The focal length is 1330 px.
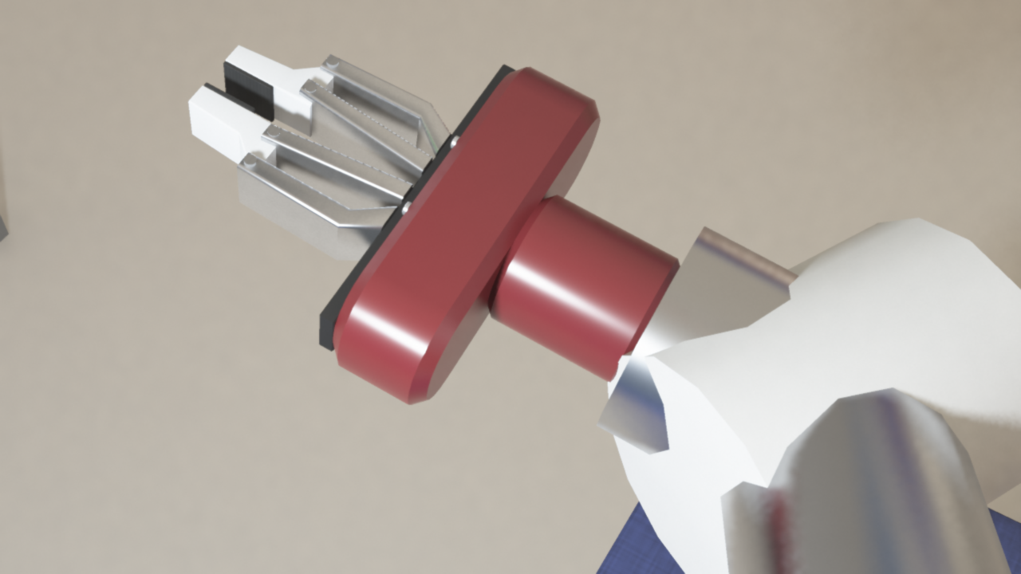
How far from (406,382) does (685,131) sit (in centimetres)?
143.1

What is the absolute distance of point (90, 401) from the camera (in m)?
1.545

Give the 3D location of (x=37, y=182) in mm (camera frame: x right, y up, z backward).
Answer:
(-619, 137, -1744)

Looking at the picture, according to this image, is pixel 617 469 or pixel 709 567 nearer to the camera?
pixel 709 567

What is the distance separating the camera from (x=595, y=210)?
5.703 ft

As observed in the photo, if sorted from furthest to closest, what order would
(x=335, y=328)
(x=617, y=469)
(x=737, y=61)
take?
(x=737, y=61) → (x=617, y=469) → (x=335, y=328)

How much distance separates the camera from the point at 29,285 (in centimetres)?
164.3

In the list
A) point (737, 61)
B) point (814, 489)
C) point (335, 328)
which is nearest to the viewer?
point (814, 489)

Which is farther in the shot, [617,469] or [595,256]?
[617,469]

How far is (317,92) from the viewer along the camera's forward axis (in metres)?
0.490

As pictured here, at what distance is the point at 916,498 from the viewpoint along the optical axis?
1.229 feet

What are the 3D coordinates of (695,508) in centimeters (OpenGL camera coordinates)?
(6.3, -7.5, -45.3)

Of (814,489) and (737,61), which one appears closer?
(814,489)

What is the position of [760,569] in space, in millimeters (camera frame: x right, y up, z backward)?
(71, -80, -378)

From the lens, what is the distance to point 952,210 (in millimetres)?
1753

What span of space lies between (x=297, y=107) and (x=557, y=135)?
0.098m

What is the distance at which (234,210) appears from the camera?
1.723m

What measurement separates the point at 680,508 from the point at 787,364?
0.076m

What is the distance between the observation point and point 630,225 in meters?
1.724

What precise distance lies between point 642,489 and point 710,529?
0.144ft

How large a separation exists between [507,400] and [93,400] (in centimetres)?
48.0

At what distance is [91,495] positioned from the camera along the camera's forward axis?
1.472 m

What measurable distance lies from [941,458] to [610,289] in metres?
0.121
